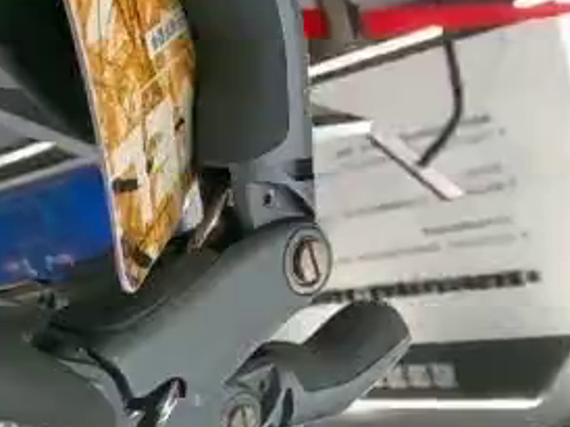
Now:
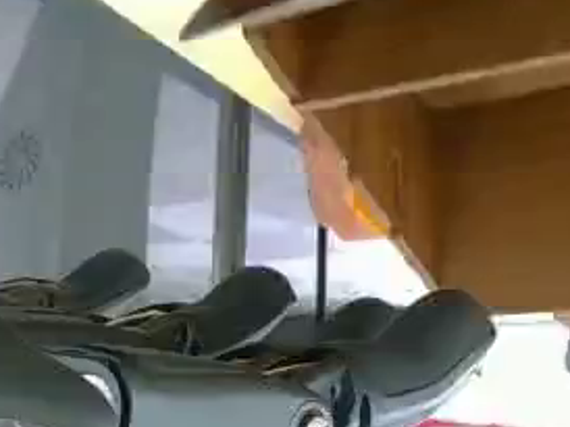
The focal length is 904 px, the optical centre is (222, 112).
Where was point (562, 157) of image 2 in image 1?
out of view
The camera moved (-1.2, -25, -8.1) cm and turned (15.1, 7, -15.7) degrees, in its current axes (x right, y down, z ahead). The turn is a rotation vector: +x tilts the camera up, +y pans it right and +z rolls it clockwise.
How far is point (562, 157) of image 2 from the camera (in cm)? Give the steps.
In image 1: out of view, so can't triangulate
Estimated depth ≈ 25.0 cm
